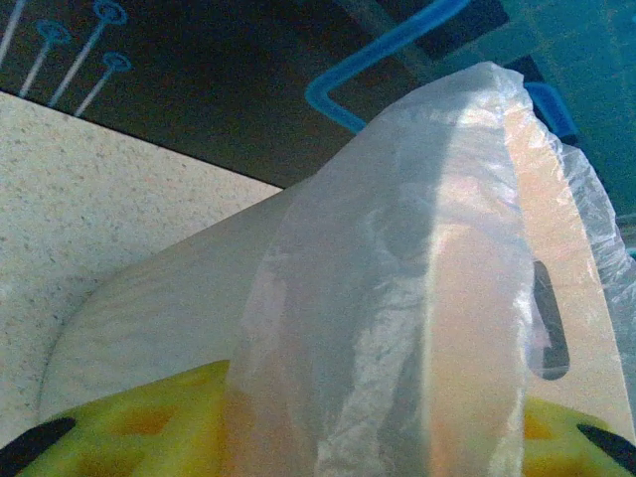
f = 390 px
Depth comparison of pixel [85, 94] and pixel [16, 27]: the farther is pixel [85, 94].
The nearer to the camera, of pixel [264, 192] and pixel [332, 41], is pixel [332, 41].
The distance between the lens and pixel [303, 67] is 272 millimetres.
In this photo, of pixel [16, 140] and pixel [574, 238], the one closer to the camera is pixel [574, 238].
